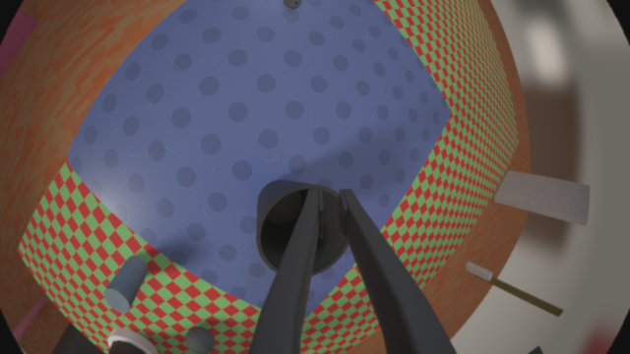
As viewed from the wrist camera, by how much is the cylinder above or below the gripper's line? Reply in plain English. Seen from the wrist camera, the cylinder sits off the gripper axis vertically, at 3.5 inches down.
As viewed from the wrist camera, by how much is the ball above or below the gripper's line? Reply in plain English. Seen from the wrist camera, the ball sits off the gripper axis vertically, at 8.1 inches down.
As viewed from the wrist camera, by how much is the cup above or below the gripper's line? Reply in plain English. Seen from the wrist camera, the cup sits off the gripper axis vertically, at 3.2 inches down.
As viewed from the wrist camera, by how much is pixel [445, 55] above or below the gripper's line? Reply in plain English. Seen from the wrist camera, pixel [445, 55] sits off the gripper axis vertically, at 6.0 inches up.
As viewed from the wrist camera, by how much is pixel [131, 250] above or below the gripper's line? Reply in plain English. Seen from the wrist camera, pixel [131, 250] sits off the gripper axis vertically, at 3.5 inches down.
